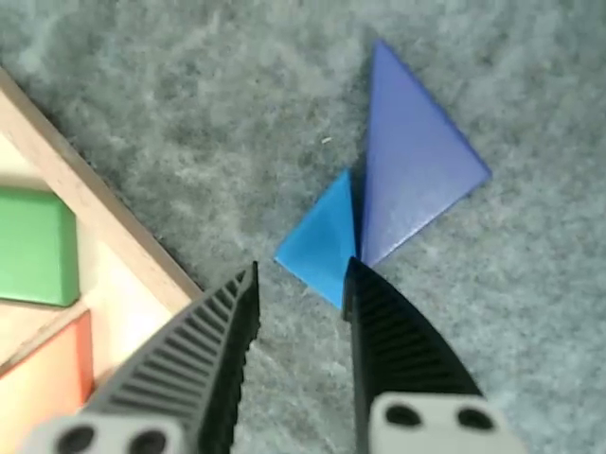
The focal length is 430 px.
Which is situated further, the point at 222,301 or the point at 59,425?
the point at 222,301

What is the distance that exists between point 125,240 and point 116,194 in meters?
0.015

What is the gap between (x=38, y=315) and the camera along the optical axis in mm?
139

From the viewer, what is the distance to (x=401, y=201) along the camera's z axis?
12.0cm

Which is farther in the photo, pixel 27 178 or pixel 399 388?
pixel 27 178

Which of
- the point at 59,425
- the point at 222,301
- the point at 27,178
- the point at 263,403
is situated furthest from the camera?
the point at 263,403

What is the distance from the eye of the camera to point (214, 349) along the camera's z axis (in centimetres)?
9.1

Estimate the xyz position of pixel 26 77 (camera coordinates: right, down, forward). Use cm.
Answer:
(-8.0, -4.4, 12.4)

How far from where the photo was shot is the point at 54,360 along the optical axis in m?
0.143

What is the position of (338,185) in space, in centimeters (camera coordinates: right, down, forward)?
(1.0, -1.2, 12.0)

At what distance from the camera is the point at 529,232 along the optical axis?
13.0 cm

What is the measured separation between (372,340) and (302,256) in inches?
1.58

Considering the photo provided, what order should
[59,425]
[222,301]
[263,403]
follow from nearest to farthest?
1. [59,425]
2. [222,301]
3. [263,403]

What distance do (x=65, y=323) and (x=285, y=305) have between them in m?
0.074

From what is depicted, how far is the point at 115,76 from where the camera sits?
0.123m

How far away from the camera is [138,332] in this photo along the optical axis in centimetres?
14.8

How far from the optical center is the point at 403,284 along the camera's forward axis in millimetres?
138

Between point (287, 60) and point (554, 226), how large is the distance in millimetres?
93

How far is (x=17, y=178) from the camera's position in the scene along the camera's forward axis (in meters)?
0.130

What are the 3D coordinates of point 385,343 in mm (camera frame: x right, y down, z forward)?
(18, 25, 92)

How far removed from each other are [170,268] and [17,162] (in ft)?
0.181

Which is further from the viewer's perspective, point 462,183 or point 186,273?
point 186,273

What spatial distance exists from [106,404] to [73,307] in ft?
0.255
